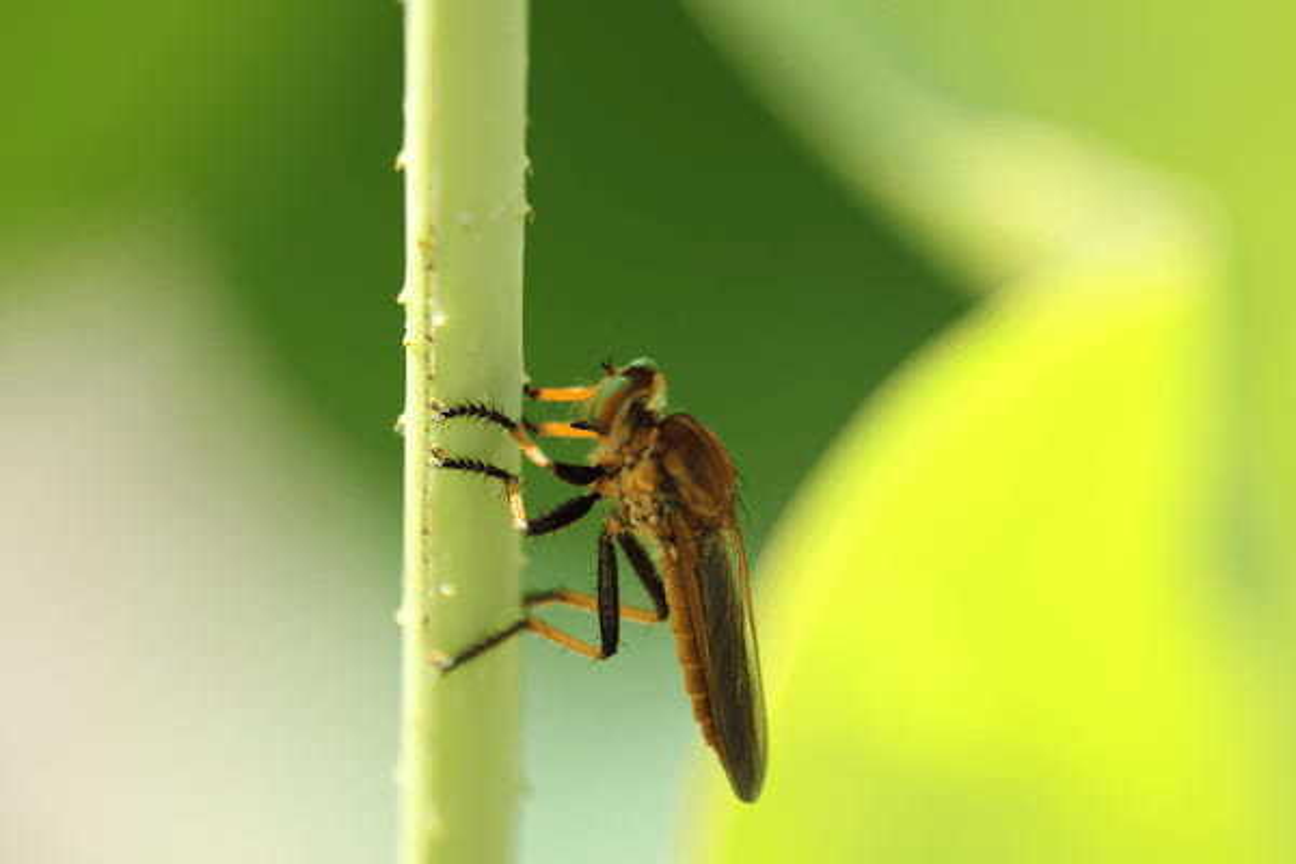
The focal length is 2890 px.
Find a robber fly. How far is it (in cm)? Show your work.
Position in the image: (655, 541)
Edges: (564, 389), (763, 778)
Apparent size = √((763 − 564)² + (778 − 389)²) = 437 px
Real size ≈ 1.9 cm
Depth = focal length × real size / apparent size = 2890 × 1.9 / 437 = 12.6 cm
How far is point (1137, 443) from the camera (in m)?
0.074
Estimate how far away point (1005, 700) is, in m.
0.076
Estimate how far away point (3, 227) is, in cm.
13.8
